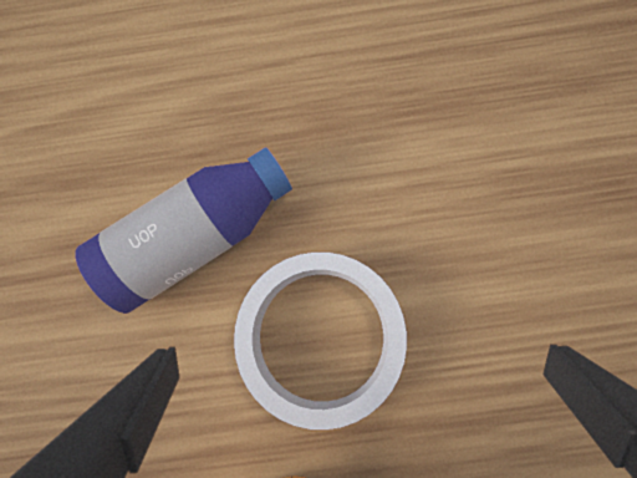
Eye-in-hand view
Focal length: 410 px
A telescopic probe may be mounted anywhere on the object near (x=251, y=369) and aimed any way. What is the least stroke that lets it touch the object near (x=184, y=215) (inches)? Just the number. 1
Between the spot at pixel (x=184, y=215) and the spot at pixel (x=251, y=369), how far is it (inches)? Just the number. 4
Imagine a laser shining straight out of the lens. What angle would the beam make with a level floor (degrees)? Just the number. 78
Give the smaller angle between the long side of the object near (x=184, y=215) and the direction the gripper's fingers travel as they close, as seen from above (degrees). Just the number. 33
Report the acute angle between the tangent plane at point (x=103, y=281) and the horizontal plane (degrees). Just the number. 24
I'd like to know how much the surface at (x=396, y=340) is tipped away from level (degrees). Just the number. 0
